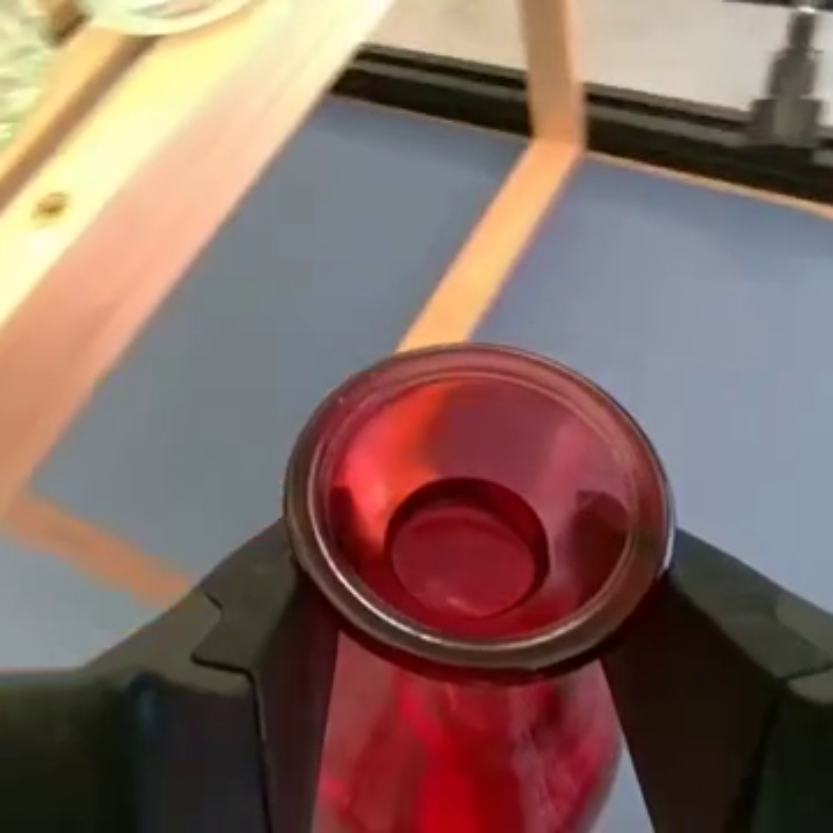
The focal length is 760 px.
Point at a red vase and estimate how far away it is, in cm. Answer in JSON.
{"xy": [477, 505], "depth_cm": 10.7}
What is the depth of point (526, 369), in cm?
9.6
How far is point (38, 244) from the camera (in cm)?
13.6
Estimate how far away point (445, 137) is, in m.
0.36
